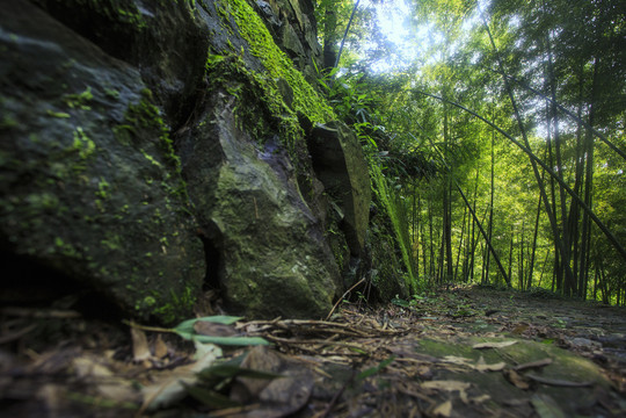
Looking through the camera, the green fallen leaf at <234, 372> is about 44 cm away.
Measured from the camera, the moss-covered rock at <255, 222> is 72 cm away.
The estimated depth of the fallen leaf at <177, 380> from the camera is 42 cm.
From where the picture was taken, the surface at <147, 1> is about 62 cm away.
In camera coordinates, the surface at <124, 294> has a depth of 48 cm.
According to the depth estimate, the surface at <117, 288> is 47 cm from the camera.
